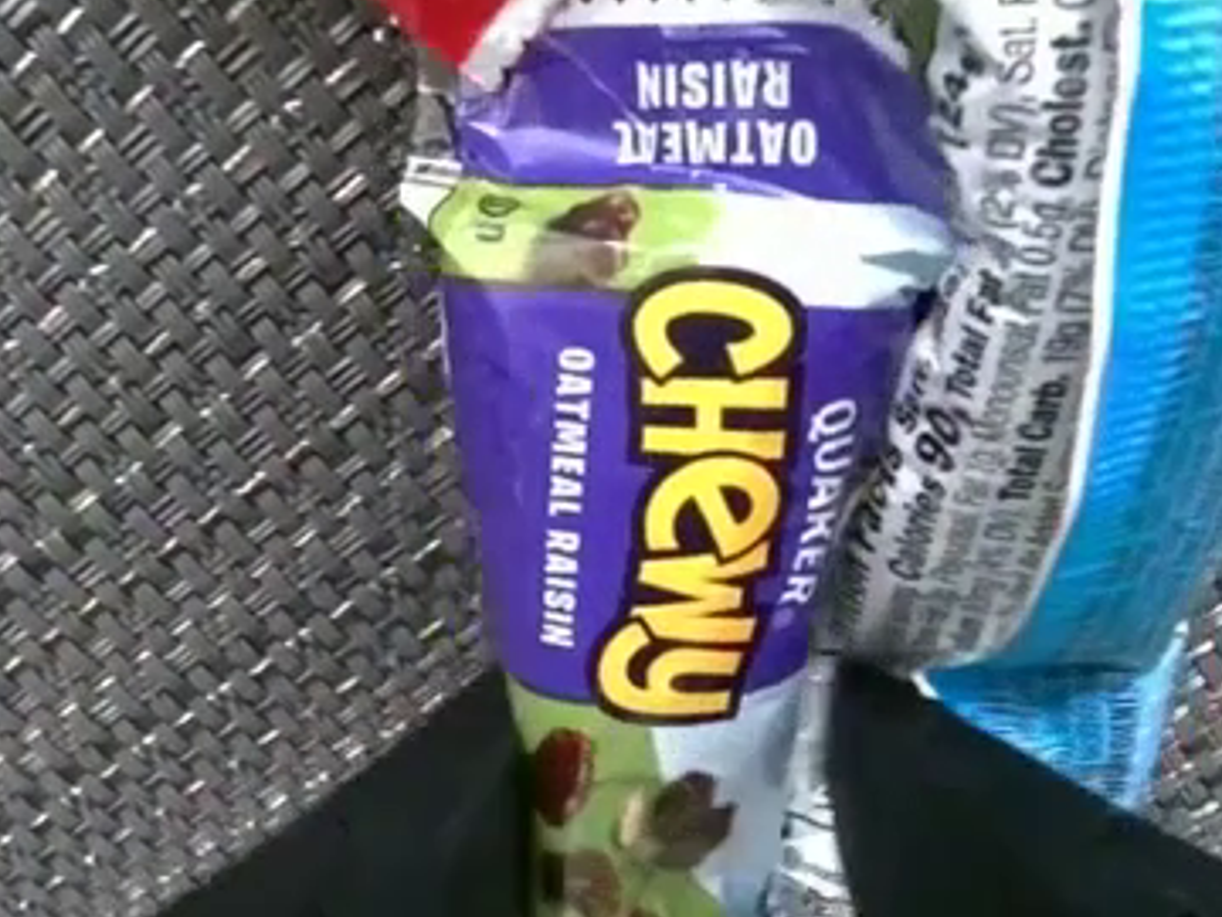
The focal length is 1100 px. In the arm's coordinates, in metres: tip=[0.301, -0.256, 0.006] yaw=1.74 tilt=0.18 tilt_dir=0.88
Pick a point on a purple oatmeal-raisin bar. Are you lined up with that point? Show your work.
Purple oatmeal-raisin bar: at (660, 422)
Going straight down, the gripper lands at: (701, 724)
Error right in the image ≈ -0.007 m
Error up in the image ≈ 0.040 m
Image right, in the arm's axes = (cos(yaw), sin(yaw)) = (cos(1.74), sin(1.74)) = (-0.168, 0.986)
Image up, in the arm's axes = (-sin(yaw), cos(yaw)) = (-0.986, -0.168)
Move = error right · image right + error up · image up = -0.007 · (-0.168, 0.986) + 0.040 · (-0.986, -0.168) = (-0.038, -0.014) m
Goal = tip + move = (0.301, -0.256) + (-0.038, -0.014) = (0.263, -0.270) m
Length of the move = √((-0.038)² + (-0.014)²) = 0.040 m
Lined up (within 0.02 m)? 0.040 ≥ 0.02, so no
